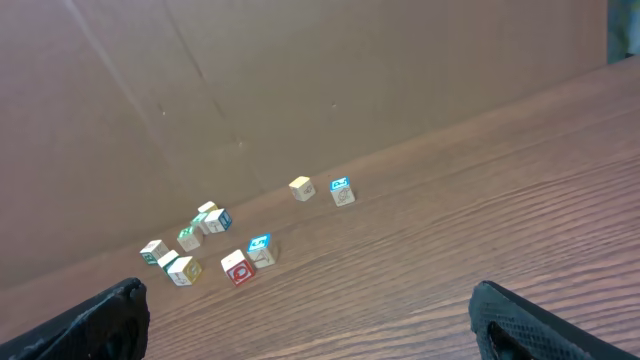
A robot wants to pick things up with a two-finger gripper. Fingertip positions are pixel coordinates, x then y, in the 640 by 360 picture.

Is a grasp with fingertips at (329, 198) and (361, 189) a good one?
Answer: Yes

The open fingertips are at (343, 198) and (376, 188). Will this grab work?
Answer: No

